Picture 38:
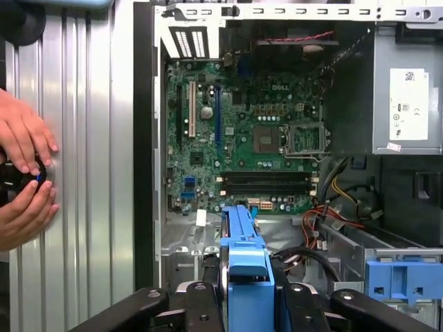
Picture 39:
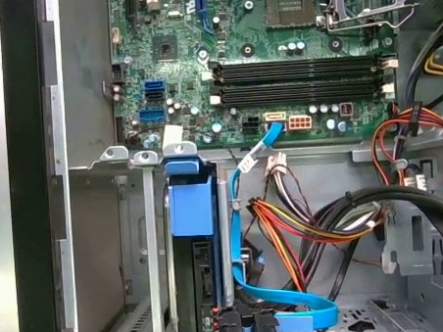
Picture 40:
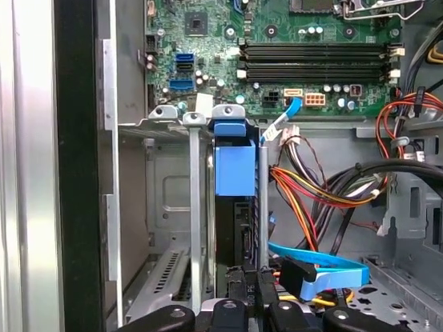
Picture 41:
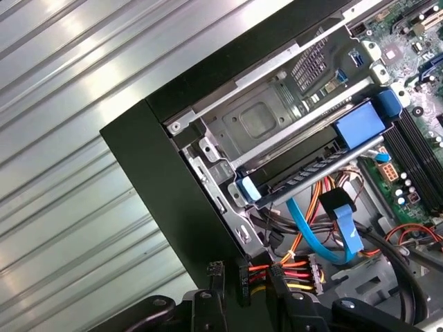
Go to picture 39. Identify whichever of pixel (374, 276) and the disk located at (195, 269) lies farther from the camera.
pixel (374, 276)
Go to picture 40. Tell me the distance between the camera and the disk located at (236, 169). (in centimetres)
16.7
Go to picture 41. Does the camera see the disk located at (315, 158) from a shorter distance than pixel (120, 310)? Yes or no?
Yes.
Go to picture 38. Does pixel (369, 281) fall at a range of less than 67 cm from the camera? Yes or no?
Yes.
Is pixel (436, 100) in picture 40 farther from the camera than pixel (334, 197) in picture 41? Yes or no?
Yes.
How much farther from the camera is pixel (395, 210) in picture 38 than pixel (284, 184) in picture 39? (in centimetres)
9.0
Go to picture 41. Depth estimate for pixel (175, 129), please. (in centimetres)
17.0
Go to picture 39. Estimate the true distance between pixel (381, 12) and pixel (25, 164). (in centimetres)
28.5
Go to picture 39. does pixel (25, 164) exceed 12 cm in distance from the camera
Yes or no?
Yes.
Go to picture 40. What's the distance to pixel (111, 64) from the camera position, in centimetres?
15.5
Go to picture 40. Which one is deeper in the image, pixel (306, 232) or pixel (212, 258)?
pixel (306, 232)
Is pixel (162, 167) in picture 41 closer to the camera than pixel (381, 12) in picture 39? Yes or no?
Yes.
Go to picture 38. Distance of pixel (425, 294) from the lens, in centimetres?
29.4
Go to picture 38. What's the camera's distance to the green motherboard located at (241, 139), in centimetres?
43.4
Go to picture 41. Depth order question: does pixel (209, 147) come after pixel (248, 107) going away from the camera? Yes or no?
No.
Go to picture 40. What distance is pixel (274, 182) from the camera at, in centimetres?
31.7
